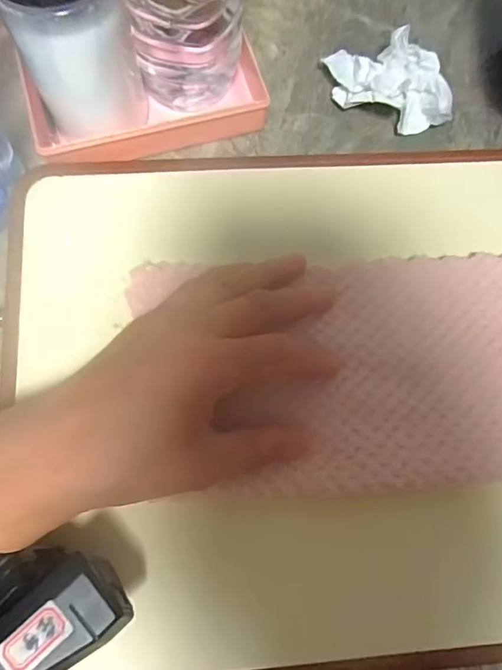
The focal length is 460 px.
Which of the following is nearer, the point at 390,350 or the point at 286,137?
the point at 390,350

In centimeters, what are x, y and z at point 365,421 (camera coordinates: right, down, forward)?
(5.6, 4.2, 22.3)

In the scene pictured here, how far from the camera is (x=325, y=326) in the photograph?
0.235 metres

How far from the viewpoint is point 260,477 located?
21.1 cm

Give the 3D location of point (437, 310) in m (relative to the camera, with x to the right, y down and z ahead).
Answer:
(0.098, -0.013, 0.240)

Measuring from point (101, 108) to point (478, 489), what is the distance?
28.7 centimetres

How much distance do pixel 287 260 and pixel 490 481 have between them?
0.479ft

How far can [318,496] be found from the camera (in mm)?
211

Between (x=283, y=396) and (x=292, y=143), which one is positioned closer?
(x=283, y=396)

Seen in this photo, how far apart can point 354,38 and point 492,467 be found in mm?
291

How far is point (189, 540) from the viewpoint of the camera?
8.43 inches

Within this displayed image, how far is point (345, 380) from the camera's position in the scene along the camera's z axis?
0.228 m

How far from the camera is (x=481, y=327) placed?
24.1 centimetres

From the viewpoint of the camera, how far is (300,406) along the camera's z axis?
0.730 ft

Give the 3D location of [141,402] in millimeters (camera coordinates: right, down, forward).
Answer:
(-41, 25, 172)

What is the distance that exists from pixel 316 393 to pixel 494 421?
0.294ft

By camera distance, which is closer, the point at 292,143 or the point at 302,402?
the point at 302,402

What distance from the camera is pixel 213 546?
0.702 feet

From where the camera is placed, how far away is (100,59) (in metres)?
0.239

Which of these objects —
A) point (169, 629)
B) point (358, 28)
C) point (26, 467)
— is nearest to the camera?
point (26, 467)

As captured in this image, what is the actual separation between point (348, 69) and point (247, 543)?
0.934ft

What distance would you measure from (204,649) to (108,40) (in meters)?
0.296

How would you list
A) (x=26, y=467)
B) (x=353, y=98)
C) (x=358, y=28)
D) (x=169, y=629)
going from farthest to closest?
1. (x=358, y=28)
2. (x=353, y=98)
3. (x=169, y=629)
4. (x=26, y=467)
